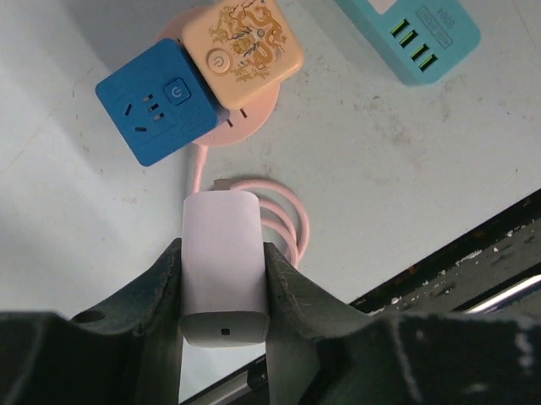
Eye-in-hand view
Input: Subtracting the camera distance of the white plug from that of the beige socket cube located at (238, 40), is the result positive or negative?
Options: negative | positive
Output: positive
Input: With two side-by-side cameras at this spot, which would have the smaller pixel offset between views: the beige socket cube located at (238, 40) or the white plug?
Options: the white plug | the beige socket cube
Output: the beige socket cube
